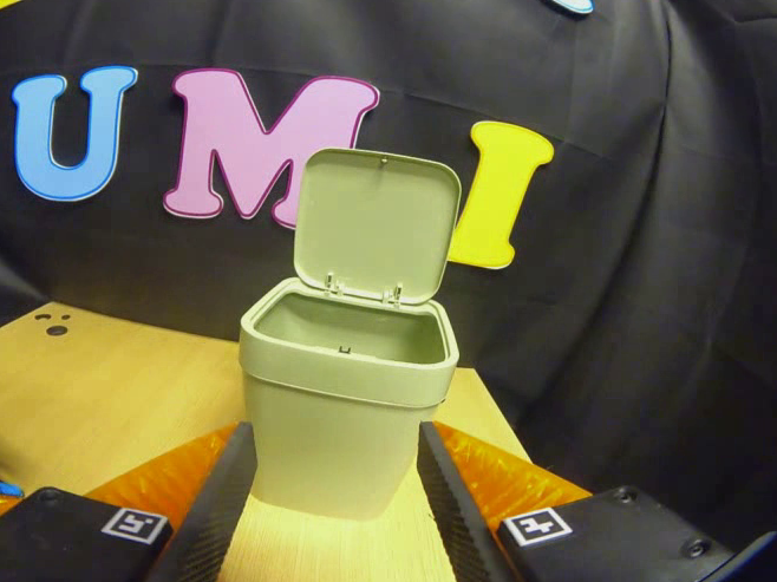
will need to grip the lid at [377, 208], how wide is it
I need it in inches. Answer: 7.5 inches.
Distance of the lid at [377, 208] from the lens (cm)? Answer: 44.6 centimeters.
